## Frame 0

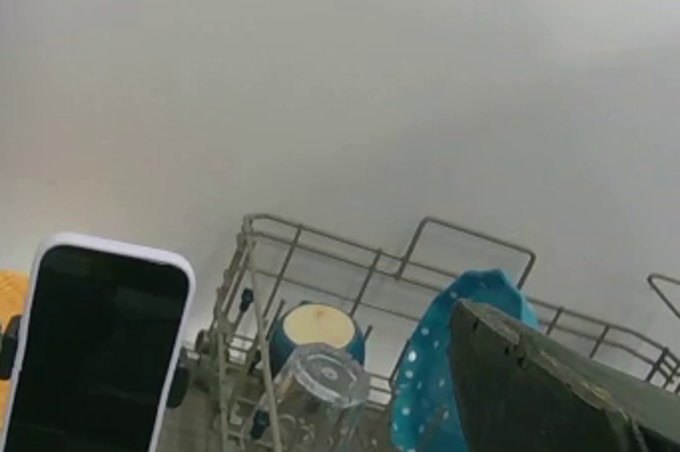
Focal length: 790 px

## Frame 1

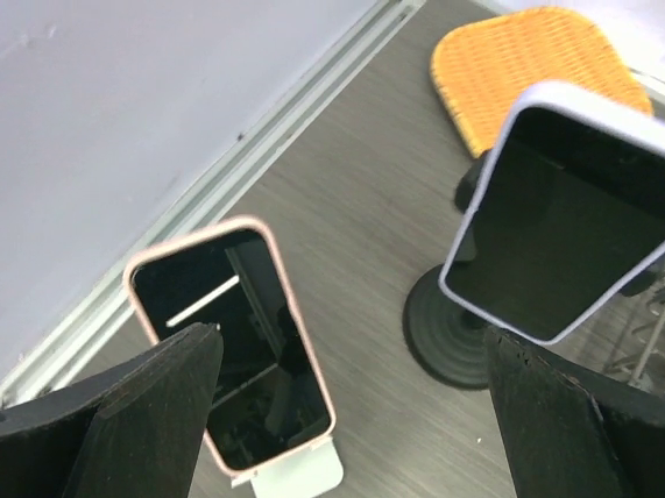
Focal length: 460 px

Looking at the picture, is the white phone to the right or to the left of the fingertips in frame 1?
right
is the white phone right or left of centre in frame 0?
left
